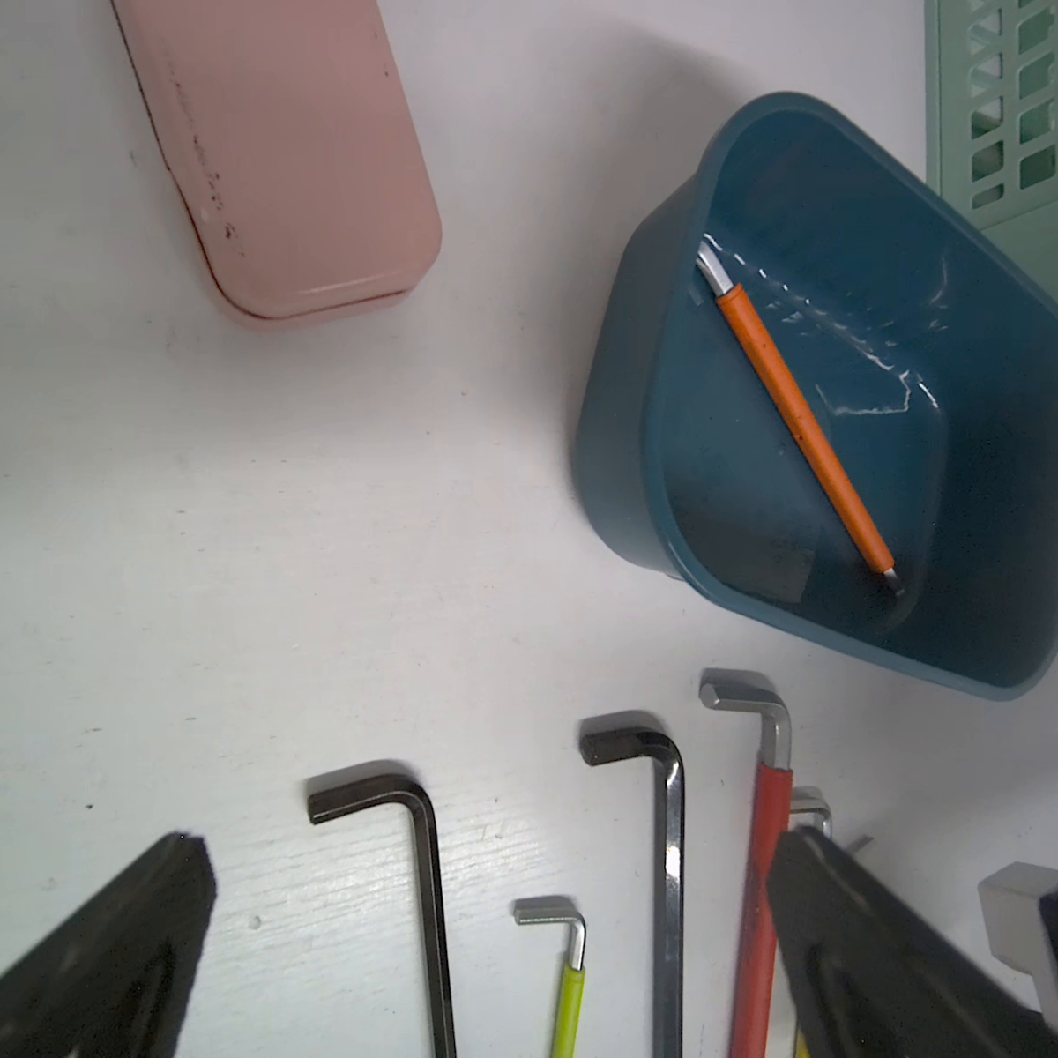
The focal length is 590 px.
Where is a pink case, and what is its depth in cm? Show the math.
Position in the image: (271, 90)
Edge pixels: (173, 176), (407, 105)
Size in pixels = √((407 - 173)² + (176 - 105)²) = 245 px
True size ≈ 7.1 cm
Depth = focal length · true size / size in pixels = 590 · 7.1 / 245 = 17.1 cm
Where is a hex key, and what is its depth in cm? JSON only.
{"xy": [372, 791], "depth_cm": 20.1}
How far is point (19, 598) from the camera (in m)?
0.168
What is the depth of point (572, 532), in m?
0.239
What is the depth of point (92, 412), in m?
0.174
